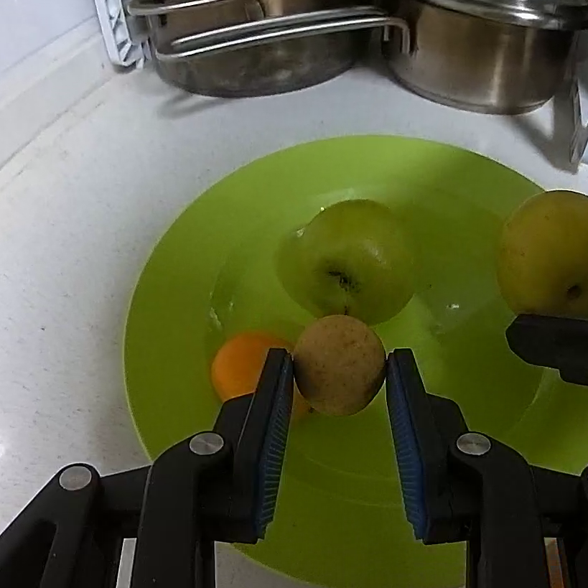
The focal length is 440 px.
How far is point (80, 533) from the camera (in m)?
0.049
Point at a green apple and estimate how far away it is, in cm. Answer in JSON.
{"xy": [565, 258], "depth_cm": 12.3}
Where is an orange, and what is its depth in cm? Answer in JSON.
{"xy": [238, 365], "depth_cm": 14.5}
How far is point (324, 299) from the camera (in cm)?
16.8
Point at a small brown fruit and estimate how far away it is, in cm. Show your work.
Pixel: (337, 356)
Edges: (339, 315), (339, 415)
Size in pixels = 415 − 315 = 100 px
Real size ≈ 2.8 cm
Distance from the camera = focal length × real size / size in pixels = 440 × 2.8 / 100 = 12.3 cm
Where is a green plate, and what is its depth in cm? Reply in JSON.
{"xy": [210, 284], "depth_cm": 19.3}
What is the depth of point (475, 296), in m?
0.196
